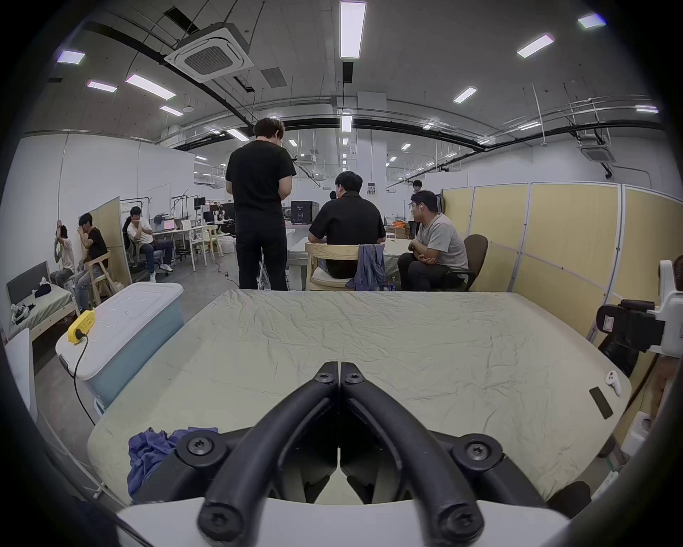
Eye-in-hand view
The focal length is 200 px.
**Question:** I need to know if the surface at (488, 163) is closer than 4 m to the camera. Return a boolean.
**Answer:** False

**Question:** Can you tell how far the surface at (374, 148) is from the camera in meters? Just the number.
**Answer:** 5.73

**Question:** Estimate depth: the surface at (333, 220). Use meters. Just the number.
**Answer:** 1.37

**Question:** How much further from the camera does the surface at (394, 154) appear to be than the surface at (400, 265) in meters? Just the number.
**Answer:** 5.18

**Question:** Quick check: how far is the surface at (400, 265) from the surface at (488, 163) in meters? Just the number.
**Answer:** 7.26

**Question:** So how far away from us is the surface at (488, 137) in this picture in meters? Just the number.
**Answer:** 5.04

**Question:** What's the camera depth reading for the surface at (471, 136) in meters? Just the number.
**Answer:** 5.17

